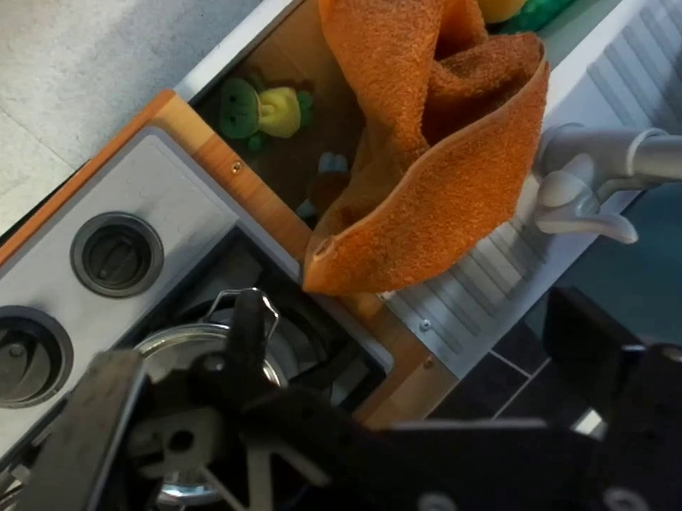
The spot at <105, 474> and the spot at <120, 315> differ in depth, and the closer of them is the spot at <105, 474>.
The distance from the camera to the rumpled rust-orange towel located at <431, 192> is 26.3 cm.
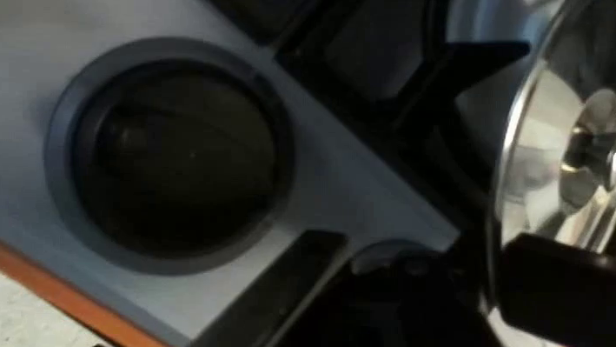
The spot at <258, 329> and the spot at <397, 140> differ in depth, and the closer of them is the spot at <258, 329>.
The distance from the camera to the spot at <431, 11> is 17.0 cm.
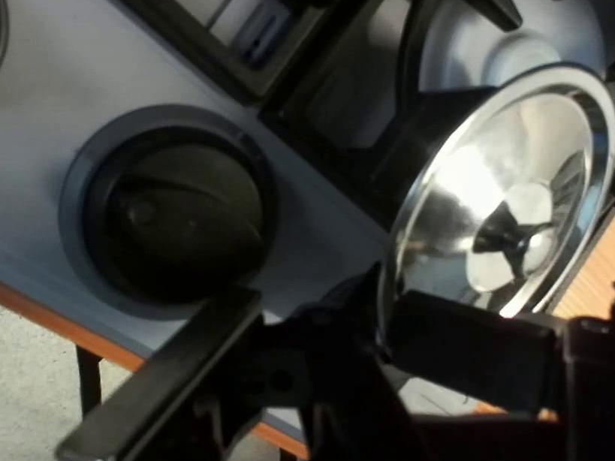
The spot at <34, 203> and the spot at <610, 421> differ in depth, and the closer of them is the spot at <610, 421>.
The distance from the camera to the spot at <357, 121> is 16.7 cm.
